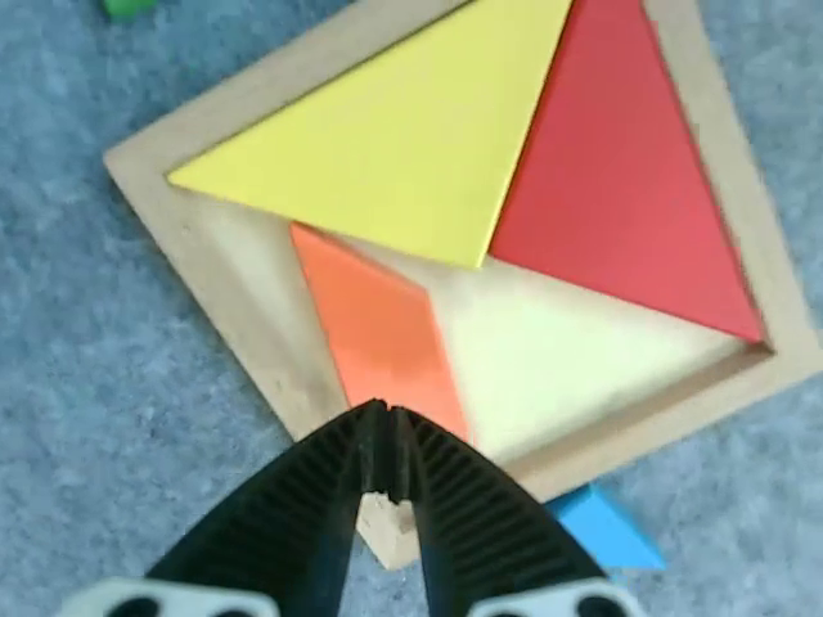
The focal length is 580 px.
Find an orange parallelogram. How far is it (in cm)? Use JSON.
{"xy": [379, 336], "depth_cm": 13.1}
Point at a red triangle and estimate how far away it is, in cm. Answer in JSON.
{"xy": [617, 181], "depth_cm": 12.3}
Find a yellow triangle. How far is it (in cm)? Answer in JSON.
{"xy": [397, 142], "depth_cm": 11.6}
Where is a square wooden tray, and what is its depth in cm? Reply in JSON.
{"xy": [230, 323], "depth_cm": 12.7}
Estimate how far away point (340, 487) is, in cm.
9.7
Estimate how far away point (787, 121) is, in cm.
12.9
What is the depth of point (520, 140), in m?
0.12
